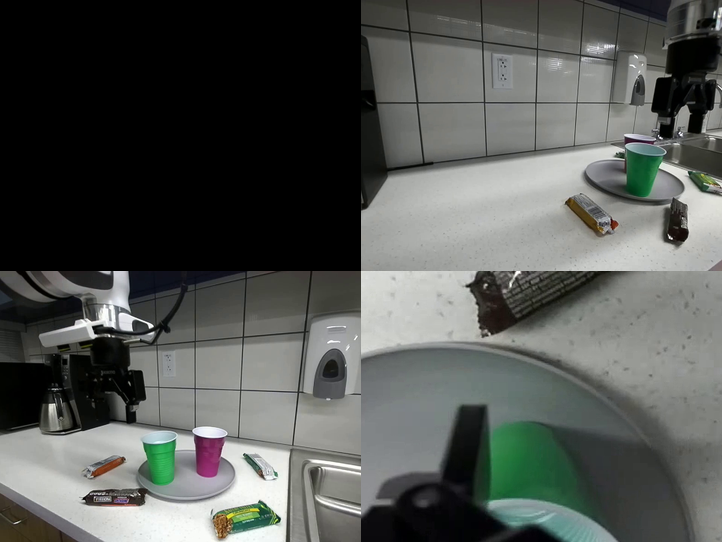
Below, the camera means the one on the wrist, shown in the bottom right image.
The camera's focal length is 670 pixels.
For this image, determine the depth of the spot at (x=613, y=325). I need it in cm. 33 centimeters
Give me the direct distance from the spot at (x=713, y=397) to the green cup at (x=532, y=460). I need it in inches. 4 inches
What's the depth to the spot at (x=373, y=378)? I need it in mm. 335 millimeters
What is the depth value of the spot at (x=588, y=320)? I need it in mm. 333 millimeters
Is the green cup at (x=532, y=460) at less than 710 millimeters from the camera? Yes
